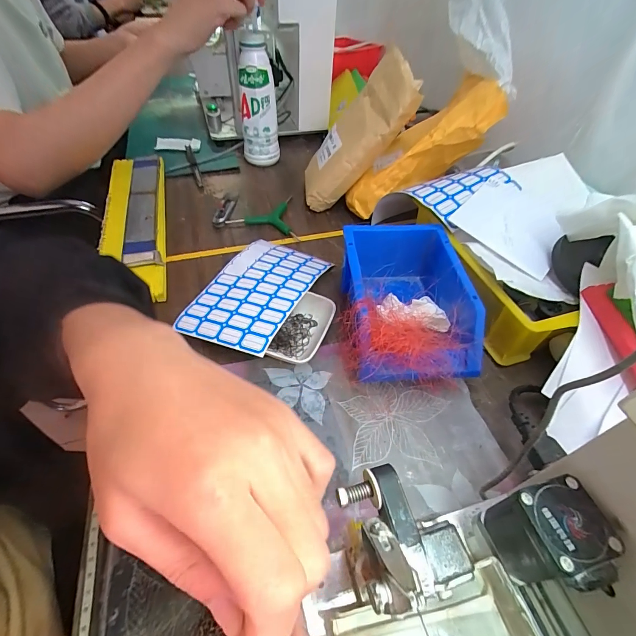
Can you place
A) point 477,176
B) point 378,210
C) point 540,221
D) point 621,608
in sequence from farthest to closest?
point 378,210, point 477,176, point 540,221, point 621,608

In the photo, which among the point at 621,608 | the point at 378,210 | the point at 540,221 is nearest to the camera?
the point at 621,608

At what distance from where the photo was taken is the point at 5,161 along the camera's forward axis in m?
0.51

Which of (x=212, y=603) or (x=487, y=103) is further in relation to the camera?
(x=487, y=103)

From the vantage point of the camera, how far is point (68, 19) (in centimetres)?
115.3

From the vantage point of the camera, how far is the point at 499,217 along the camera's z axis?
0.41 meters

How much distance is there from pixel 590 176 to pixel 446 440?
1.265 ft

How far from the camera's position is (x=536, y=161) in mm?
458

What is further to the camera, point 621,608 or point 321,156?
point 321,156

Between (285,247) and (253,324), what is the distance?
0.563 ft

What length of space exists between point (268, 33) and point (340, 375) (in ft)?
2.80

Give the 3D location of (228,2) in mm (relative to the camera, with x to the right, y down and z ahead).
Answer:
(-124, -440, 488)

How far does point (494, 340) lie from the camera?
0.38m

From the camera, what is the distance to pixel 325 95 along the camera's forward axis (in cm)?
81.0

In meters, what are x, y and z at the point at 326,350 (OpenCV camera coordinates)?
(0.009, 0.037, 0.393)

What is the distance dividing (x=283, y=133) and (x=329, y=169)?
11.40 inches

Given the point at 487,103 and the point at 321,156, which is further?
the point at 321,156

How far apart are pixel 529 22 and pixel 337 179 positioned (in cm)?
41.3

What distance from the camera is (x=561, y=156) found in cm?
44.6

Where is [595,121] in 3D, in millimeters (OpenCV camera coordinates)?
(320, -227, 404)

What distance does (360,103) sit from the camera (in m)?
0.52

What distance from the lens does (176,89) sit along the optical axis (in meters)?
0.93

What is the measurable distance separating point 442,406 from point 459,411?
0.02m
